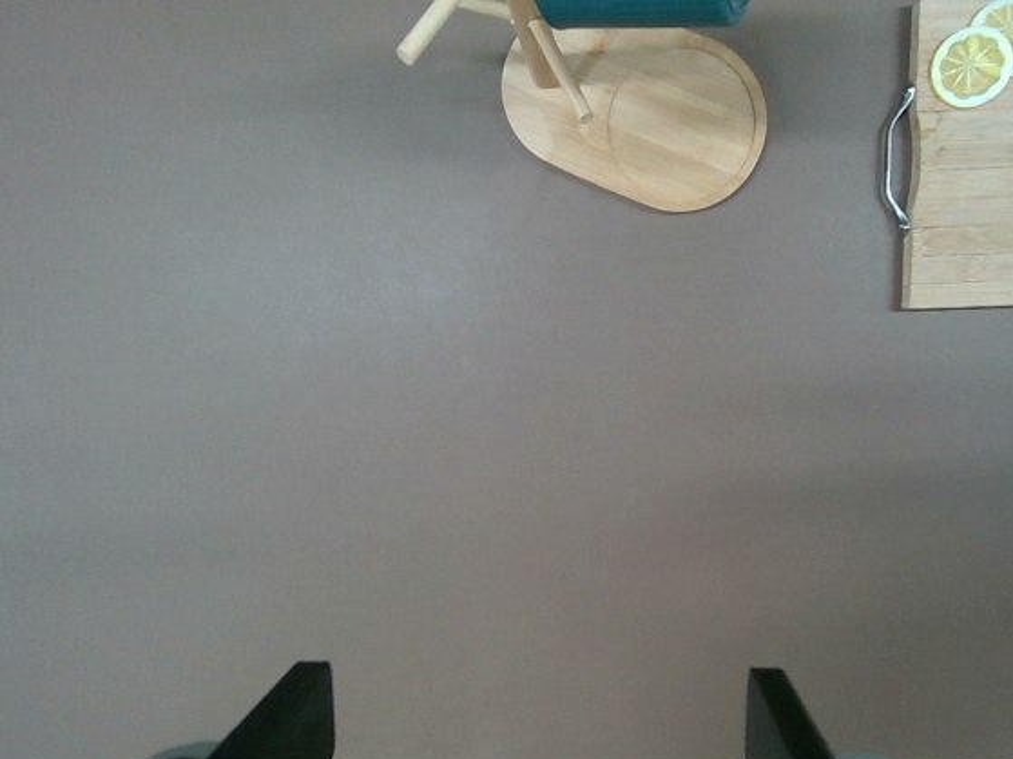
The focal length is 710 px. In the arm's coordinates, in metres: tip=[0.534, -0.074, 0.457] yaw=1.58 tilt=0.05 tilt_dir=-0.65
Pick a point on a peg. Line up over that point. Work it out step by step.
Peg: at (548, 57)
Going straight down, the gripper lands at: (591, 444)
Error right in the picture ≈ -0.018 m
Error up in the picture ≈ 0.264 m
Picture right, in the arm's axes = (cos(yaw), sin(yaw)) = (cos(1.58), sin(1.58)) = (-0.009, 1.000)
Picture up, in the arm's axes = (-sin(yaw), cos(yaw)) = (-1.000, -0.009)
Move = error right × picture right + error up × picture up = -0.018 × (-0.009, 1.000) + 0.264 × (-1.000, -0.009) = (-0.264, -0.020) m
Goal = tip + move = (0.534, -0.074) + (-0.264, -0.020) = (0.270, -0.094) m
Length of the move = √((-0.264)² + (-0.020)²) = 0.265 m
Lined up already (within 0.02 m)? 0.265 ≥ 0.02, so no
